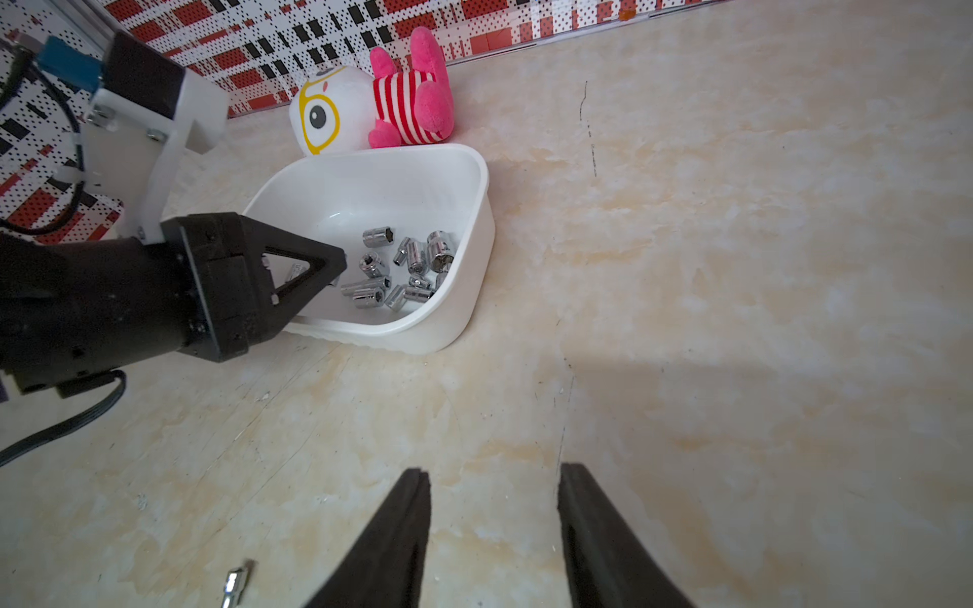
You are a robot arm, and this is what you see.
<question>Is the closest approach of the TCP's axis to the white storage box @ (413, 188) within 4 centimetres? Answer yes or no.</question>
<answer>no</answer>
<question>The plush doll: offset from the fingertips, in the hand frame? Measure in cm. Reply in plain English.</question>
<answer>Travel 15.0 centimetres left, 9.4 centimetres up and 35.1 centimetres forward.</answer>
<question>Compute the lateral displacement of the small metal socket @ (376, 237) from the center of the fingertips. Measure in cm. Reply in plain English.</question>
<answer>From here, 11.3 centimetres left.</answer>
<question>how far ahead of the gripper tips is the white storage box along its axis
Measure in cm. Reply in plain English.</question>
<answer>27.4 centimetres.</answer>
